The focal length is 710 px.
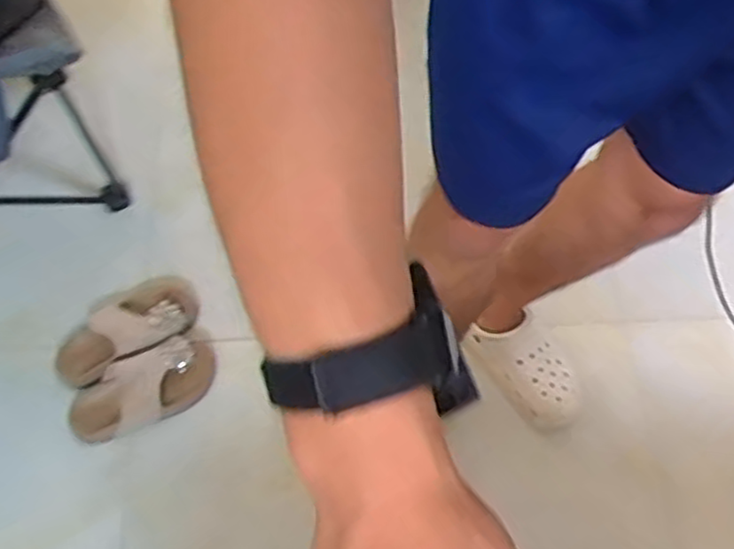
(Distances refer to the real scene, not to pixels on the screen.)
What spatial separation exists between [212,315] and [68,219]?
368 millimetres

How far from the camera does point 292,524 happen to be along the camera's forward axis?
1080 mm

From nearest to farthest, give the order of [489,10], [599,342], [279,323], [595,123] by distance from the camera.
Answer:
[279,323]
[489,10]
[595,123]
[599,342]

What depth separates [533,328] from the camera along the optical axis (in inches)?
43.80

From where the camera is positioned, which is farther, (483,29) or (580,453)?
(580,453)

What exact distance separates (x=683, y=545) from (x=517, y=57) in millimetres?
859

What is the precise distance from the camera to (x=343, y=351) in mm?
245

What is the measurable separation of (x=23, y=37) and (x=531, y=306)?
0.98 metres

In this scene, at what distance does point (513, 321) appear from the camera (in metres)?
1.10

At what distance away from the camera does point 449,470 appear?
261 mm

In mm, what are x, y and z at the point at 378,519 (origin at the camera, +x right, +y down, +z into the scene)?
(4, 86, 250)

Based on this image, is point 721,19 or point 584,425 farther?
point 584,425

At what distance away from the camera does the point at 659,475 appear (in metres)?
1.10

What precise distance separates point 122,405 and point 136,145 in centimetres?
74.9

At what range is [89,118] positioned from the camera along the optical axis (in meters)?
1.51

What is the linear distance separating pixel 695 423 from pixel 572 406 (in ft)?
0.66

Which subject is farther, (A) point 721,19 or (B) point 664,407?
(B) point 664,407

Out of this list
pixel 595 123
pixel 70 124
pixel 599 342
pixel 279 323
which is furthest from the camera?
pixel 70 124

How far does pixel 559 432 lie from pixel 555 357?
117 mm

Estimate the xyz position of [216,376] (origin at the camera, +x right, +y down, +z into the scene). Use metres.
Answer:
(-0.258, 0.176, 1.223)

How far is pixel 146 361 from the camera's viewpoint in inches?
46.11

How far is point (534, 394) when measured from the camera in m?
1.11

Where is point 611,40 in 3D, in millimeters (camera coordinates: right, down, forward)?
(169, -162, 493)
